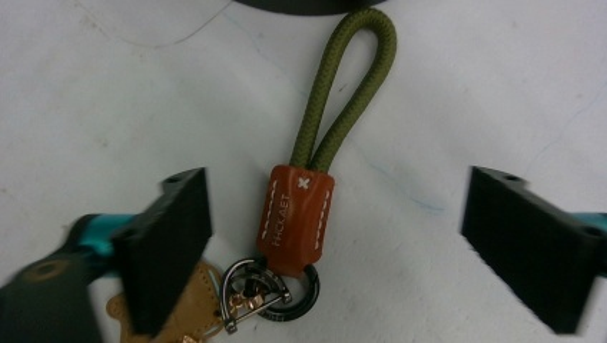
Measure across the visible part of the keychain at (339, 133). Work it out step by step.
Actual span ≈ 12.1 cm
Endpoints: (258, 313), (390, 20)
Span in the image = √((390 − 258)² + (313 − 20)²) = 321 px
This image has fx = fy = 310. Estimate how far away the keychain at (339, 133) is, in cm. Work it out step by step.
Distance from the camera = focal length × actual span / span in the image = 310 × 12.1 / 321 = 11.7 cm
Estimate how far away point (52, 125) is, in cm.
11.8
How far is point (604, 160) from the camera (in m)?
0.13
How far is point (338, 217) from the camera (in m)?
0.12
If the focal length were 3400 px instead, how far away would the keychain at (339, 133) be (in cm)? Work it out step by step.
Distance from the camera = focal length × actual span / span in the image = 3400 × 12.1 / 321 = 128.2 cm
